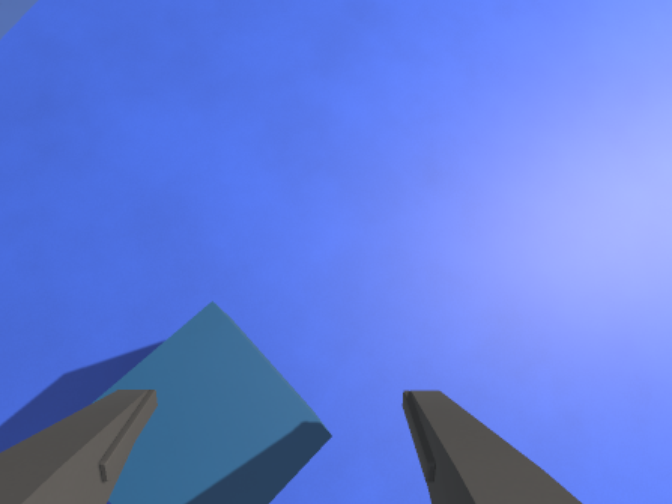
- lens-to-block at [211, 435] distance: 4.3 in
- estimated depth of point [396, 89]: 8.3 in
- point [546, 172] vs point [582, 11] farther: point [582, 11]
